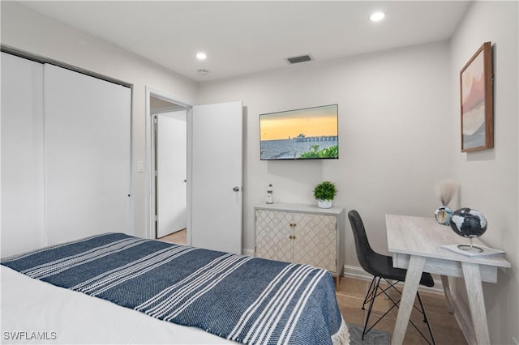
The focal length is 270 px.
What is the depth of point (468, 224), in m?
1.46
